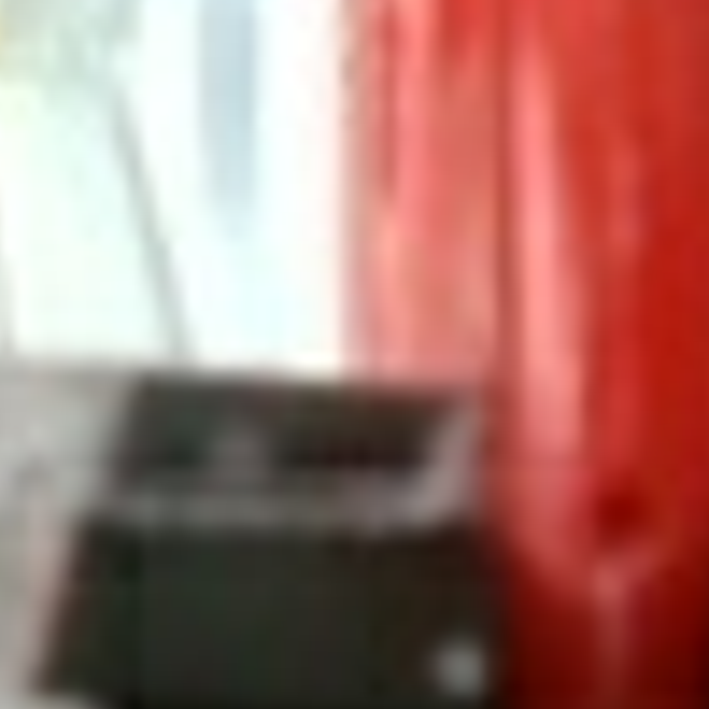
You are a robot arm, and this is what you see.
Input: What's the range from the camera to point 262,77? [millimetres] Roughly is fine. Reply in plain English.
Output: Around 163 mm.
Input: Between point 333,134 and point 163,63, what's closest to the camera? Reply in plain English.
Output: Pretty sure it's point 333,134.
Input: Find the depth of point 219,7. [millimetres] Roughly is fine. Reply in plain English.
Output: It's roughly 162 mm from the lens.
Input: Depth of point 248,148 from the viewer? [millimetres] Roughly is fine. Reply in plain English.
Output: Roughly 164 mm from the viewpoint.
Input: Nearer to camera: point 233,49, or point 347,7? Reply in plain English.
Output: Point 347,7, I think.
Input: Based on this photo, what's the distance between point 233,49 and point 219,7? [millimetres] Roughly is fine. Reply in plain English.
Output: Somewhere around 3 mm.
Input: Give the 3D distance separating point 347,7 and point 248,148. [millimetres] Roughly is fine. Reply in plain English.
Output: 54 mm
Input: Measure the straight-line distance from point 333,134 to point 262,77. [millimetres] Roughly is fine. Reply in plain English.
Output: That's roughly 52 mm.
